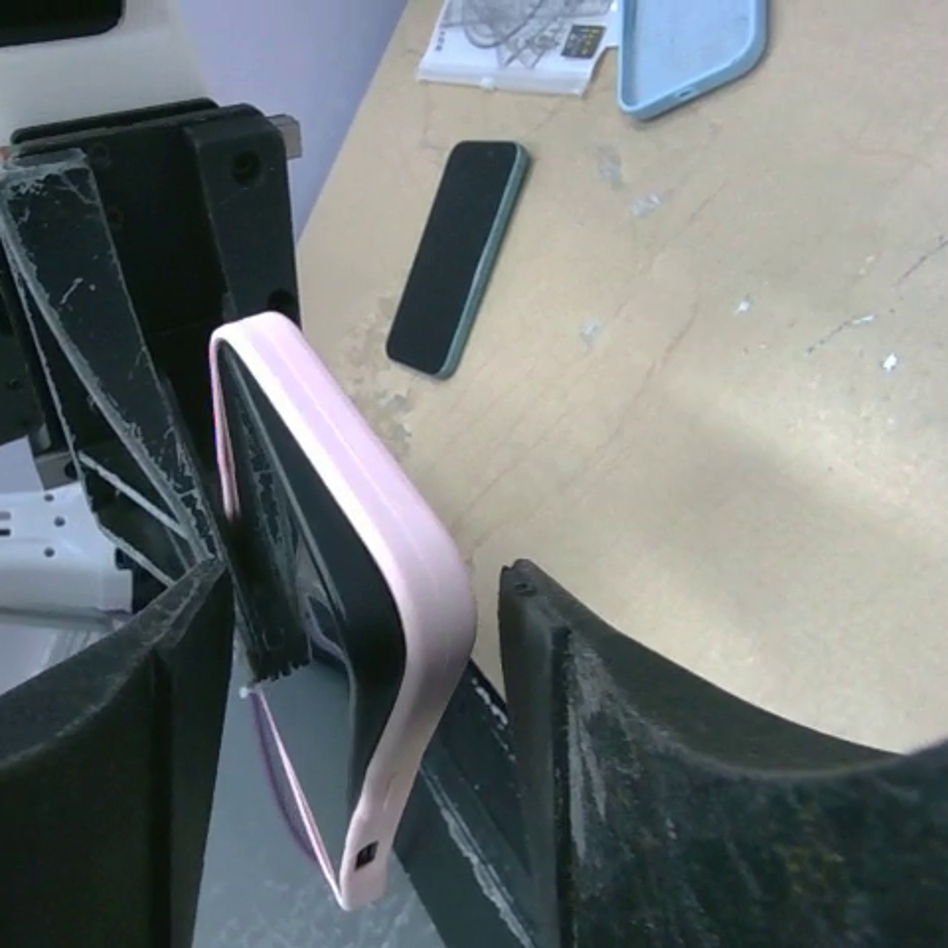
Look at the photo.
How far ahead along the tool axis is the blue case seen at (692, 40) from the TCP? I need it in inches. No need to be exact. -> About 14 in.
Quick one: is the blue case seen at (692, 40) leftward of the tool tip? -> no
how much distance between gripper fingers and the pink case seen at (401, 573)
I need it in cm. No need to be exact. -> The fingertips are 3 cm from the pink case seen at (401, 573).
